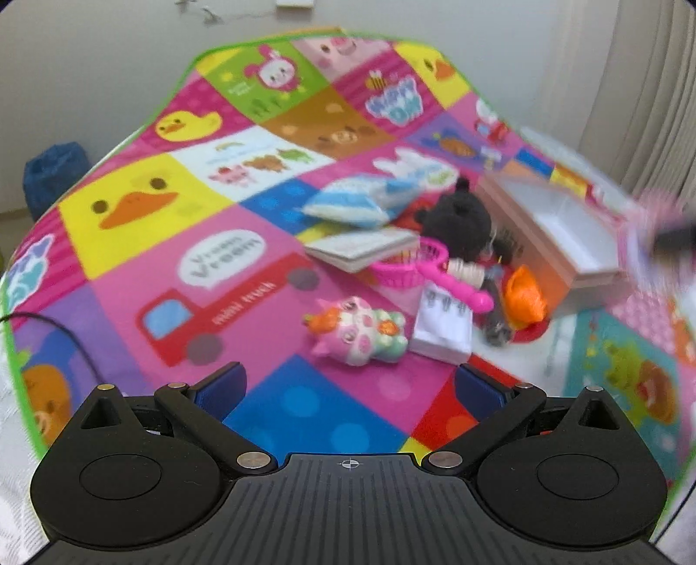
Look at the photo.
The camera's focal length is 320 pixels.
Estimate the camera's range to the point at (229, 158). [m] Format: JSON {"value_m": 0.448}
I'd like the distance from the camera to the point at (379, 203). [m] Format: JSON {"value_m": 0.331}
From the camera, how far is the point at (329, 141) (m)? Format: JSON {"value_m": 0.541}
